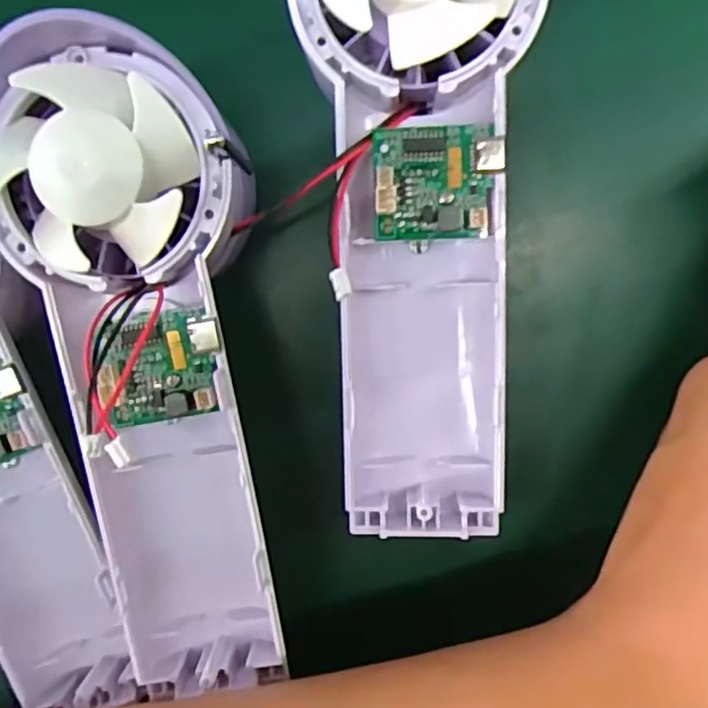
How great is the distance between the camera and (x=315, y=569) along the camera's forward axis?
18.4cm

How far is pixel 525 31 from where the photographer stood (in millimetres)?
154

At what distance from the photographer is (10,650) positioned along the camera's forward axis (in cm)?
17.3

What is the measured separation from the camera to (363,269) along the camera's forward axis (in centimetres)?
16.6

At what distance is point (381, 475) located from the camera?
0.170 metres

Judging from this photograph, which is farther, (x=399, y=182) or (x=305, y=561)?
(x=305, y=561)

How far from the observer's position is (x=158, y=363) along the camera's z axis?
15.8 centimetres

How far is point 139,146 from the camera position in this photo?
0.468 ft

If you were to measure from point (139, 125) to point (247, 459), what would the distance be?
8.6cm

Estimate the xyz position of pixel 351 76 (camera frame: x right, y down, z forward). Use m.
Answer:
(-0.001, -0.070, 0.157)

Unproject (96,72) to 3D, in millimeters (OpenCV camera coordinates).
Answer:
(-62, -68, 147)

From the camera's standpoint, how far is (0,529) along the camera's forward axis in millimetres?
172

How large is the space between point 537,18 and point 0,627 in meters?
0.216

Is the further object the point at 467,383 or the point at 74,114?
the point at 467,383

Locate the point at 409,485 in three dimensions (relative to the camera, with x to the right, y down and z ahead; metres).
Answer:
(0.016, 0.037, 0.173)

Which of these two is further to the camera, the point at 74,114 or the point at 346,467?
the point at 346,467

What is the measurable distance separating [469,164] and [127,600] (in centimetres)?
14.6

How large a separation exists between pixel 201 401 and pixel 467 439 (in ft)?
0.239

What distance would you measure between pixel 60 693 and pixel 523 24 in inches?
8.77

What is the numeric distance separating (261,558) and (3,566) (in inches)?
2.93

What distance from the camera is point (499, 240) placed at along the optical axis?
0.158 m
